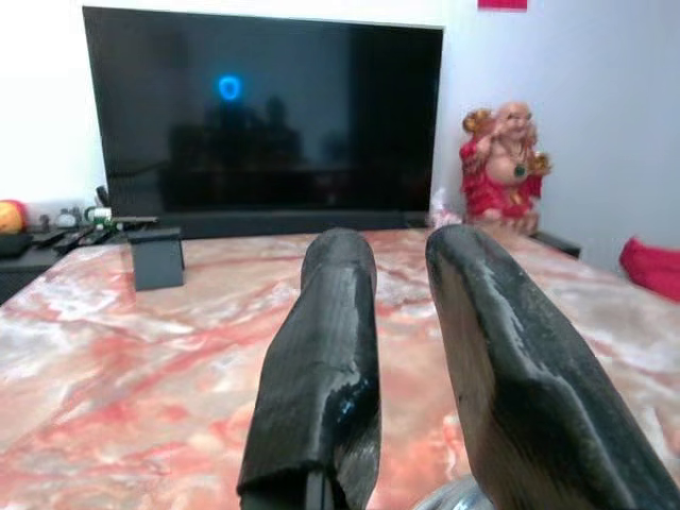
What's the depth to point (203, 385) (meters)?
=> Approximately 0.390 m
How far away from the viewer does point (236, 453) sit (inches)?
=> Approximately 12.3 in
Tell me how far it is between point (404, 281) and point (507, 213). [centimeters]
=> Approximately 100.0 cm
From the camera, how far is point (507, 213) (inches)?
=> Approximately 58.3 in
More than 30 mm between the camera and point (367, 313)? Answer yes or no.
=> Yes
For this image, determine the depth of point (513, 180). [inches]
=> Approximately 57.7 in
